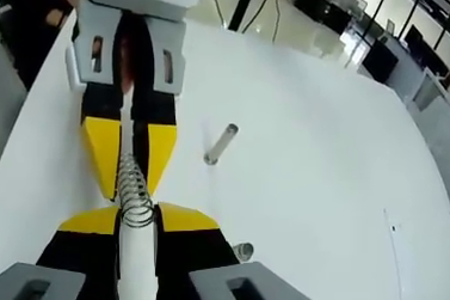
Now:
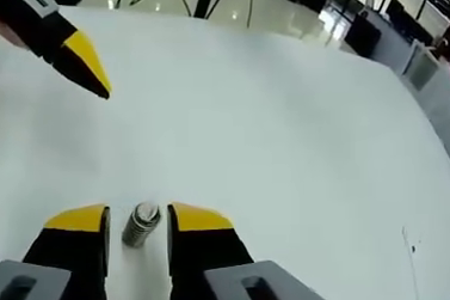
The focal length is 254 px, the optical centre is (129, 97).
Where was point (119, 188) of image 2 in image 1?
[192, 138]
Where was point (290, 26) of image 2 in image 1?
[312, 45]
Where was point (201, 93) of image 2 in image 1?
[239, 88]
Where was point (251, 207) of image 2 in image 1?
[271, 162]
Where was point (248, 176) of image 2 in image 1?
[269, 143]
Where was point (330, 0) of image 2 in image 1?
[352, 23]
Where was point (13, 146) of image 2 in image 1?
hidden
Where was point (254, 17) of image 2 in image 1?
[280, 33]
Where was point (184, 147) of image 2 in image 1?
[229, 119]
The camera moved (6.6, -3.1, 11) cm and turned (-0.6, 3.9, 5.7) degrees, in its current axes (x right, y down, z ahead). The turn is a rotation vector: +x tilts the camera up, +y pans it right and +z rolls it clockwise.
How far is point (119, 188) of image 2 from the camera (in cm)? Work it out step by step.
Match in image 1: (192, 138)
Lens distortion: small
With the camera's turn undone = (192, 138) rotated by (0.6, -3.9, -5.7) degrees = (177, 129)
Shift in y = 129 − 188 = -59 px
Pixels from centre = 129 − 97 = 32 px
Depth = (focal length × move down − pixels from centre × move ahead) ÷ shift = (254 × (-3.1) − 32 × 11) ÷ (-59) = (-787.4 − 352) ÷ (-59) = -1139.4 ÷ (-59) = 19.3 cm
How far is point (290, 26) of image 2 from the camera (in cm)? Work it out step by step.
Match in image 1: (312, 45)
Lens distortion: too large to triangulate
Depth ≈ 278.2 cm
